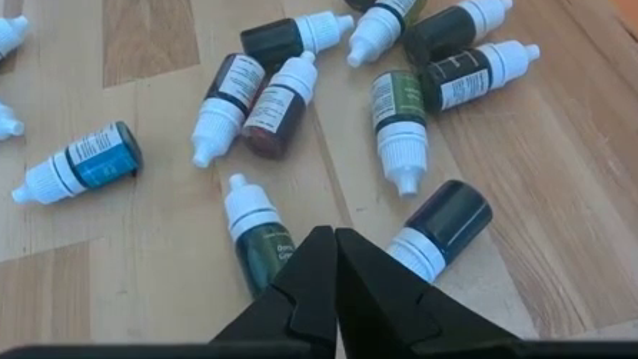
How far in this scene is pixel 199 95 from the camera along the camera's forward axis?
199mm

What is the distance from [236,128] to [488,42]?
11.5cm

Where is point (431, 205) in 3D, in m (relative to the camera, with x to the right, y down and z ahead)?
(0.035, 0.008, 0.151)

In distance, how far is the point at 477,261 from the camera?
0.519 ft

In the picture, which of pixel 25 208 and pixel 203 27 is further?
pixel 203 27

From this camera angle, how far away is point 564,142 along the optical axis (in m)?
0.178

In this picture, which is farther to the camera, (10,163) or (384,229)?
(10,163)

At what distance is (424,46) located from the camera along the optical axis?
0.609 feet

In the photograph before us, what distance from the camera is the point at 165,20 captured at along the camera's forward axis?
223mm

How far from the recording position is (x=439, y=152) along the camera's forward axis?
17.9 cm

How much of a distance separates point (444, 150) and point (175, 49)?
13.0 cm

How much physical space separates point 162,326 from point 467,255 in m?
0.104

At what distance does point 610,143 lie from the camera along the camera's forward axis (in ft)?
0.580

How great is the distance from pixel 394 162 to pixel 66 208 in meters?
0.126

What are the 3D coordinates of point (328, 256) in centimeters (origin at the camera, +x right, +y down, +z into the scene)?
(0.2, 1.4, 8.8)

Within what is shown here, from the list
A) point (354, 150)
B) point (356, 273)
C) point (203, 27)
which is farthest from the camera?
point (203, 27)

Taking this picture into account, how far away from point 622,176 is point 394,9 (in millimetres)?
105

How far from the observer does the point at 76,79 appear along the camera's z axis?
0.208m

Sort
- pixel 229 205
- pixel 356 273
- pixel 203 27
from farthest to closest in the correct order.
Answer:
1. pixel 203 27
2. pixel 229 205
3. pixel 356 273

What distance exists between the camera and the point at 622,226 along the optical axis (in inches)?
6.35

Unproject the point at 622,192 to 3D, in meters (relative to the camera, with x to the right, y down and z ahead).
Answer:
(0.105, 0.004, 0.167)

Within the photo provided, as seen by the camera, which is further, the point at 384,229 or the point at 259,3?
the point at 259,3

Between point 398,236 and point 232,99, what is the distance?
8.0cm
